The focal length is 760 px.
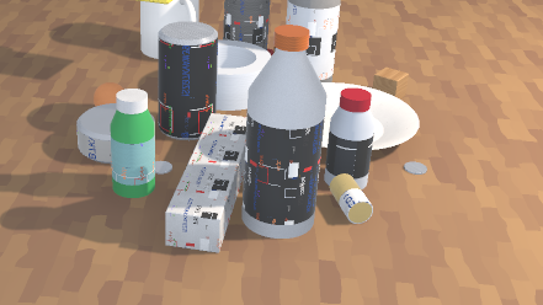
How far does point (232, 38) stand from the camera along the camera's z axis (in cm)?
101.7

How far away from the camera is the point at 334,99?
3.148 ft

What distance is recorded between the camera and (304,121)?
655 millimetres

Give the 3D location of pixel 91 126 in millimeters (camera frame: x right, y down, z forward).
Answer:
(-192, -28, 804)

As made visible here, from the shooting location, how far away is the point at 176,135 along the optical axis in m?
0.855

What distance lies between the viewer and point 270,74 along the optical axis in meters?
0.652

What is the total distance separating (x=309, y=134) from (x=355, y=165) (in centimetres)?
12.4

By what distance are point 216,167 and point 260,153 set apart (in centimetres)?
8.1

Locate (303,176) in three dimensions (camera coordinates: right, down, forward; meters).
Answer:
(0.028, 0.021, 0.684)

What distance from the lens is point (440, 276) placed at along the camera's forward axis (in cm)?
68.1

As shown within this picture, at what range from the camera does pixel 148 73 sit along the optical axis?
3.342 feet

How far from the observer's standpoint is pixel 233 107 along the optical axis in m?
0.933

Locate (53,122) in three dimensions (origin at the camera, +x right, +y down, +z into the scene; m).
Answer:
(-0.256, -0.035, 0.879)

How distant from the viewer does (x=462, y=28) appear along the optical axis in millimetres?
1238
